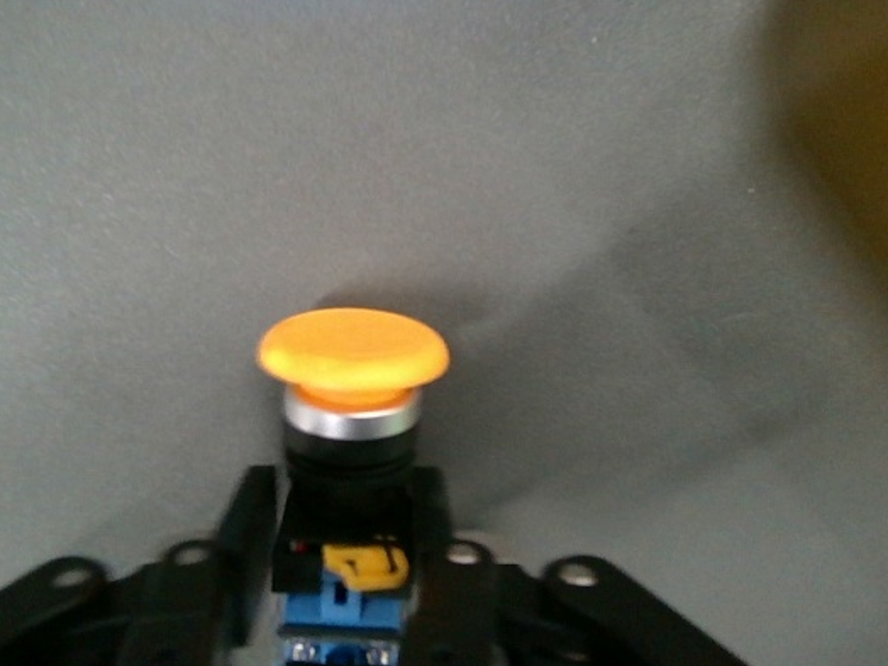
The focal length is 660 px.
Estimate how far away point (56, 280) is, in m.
0.156
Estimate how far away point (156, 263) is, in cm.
15.5
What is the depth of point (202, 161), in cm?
14.9
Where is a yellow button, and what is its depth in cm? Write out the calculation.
Position in the image: (355, 360)
Edge pixels: (258, 360), (448, 360)
Span in the image = 448 − 258 = 190 px
Actual span ≈ 3.9 cm
Distance from the camera = focal length × actual span / span in the image = 660 × 3.9 / 190 = 13.5 cm
